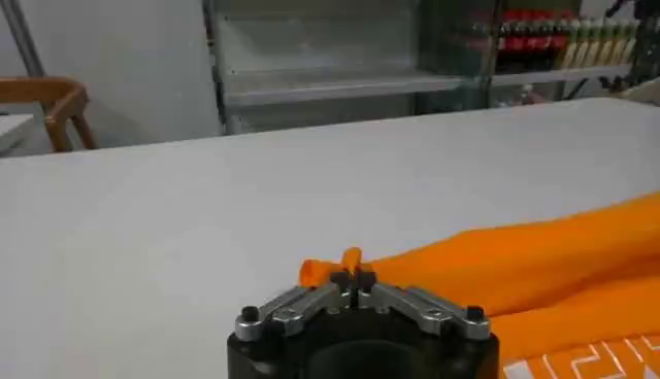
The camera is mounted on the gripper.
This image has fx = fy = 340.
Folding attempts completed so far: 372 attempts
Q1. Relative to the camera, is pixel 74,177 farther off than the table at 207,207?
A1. Yes.

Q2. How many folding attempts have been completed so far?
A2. 372 attempts.

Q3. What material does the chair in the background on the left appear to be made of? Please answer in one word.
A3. Wood.

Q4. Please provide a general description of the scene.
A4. A black and silver robotic gripper is positioned over a white surface, with its fingertips at a piece of orange fabric that bears a pale printed pattern. In the background there are shelves, some of them empty and one holding a row of bottles, along with part of a chair on the left.

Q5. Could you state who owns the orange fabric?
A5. The photo does not show who owns the orange fabric.

